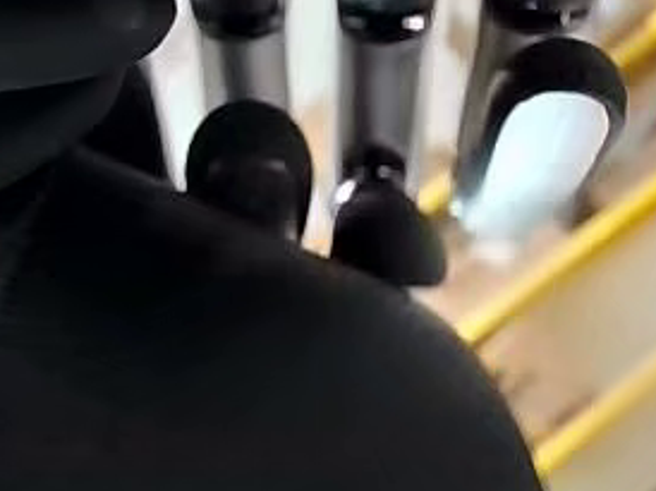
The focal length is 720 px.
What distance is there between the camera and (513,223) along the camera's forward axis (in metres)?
0.138

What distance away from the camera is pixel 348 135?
0.142 meters

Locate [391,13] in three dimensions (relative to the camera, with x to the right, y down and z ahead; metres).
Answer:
(0.010, -0.037, 0.117)

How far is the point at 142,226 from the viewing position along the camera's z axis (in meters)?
0.076

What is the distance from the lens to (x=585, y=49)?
0.387ft

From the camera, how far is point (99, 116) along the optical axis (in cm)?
7.9

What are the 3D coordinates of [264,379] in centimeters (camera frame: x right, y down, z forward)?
(-0.6, 1.2, 6.4)

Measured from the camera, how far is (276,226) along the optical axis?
0.107 meters

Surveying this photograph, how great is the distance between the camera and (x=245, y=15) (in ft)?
0.388

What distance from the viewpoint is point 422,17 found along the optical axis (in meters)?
0.122

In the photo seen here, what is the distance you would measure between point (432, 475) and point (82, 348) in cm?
3.3

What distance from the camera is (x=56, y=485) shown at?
0.052m

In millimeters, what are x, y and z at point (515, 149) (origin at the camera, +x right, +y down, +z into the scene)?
(31, -16, 124)

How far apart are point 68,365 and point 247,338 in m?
0.016

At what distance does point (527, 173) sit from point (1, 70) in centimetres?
9.2

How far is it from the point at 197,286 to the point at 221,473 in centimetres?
2.0
